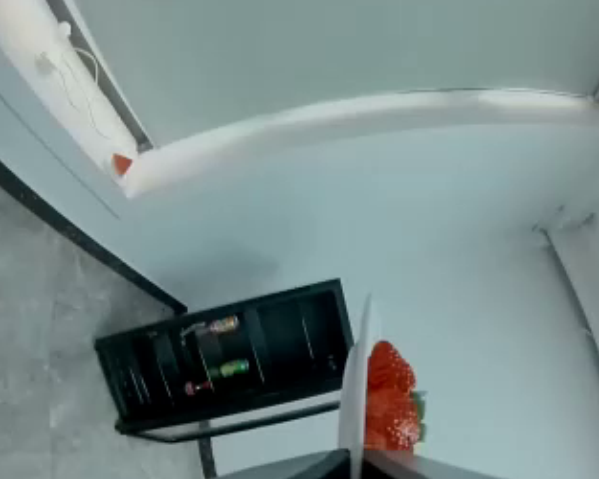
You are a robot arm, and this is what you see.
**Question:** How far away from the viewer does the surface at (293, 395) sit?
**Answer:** Roughly 93.4 centimeters

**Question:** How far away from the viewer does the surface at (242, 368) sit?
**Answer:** Roughly 115.4 centimeters

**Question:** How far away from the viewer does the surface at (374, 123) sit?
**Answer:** Roughly 99.9 centimeters

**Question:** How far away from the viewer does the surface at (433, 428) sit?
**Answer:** Roughly 127.8 centimeters

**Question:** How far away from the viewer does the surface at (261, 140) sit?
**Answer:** Roughly 102.7 centimeters

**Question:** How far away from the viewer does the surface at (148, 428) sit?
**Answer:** Roughly 96.6 centimeters

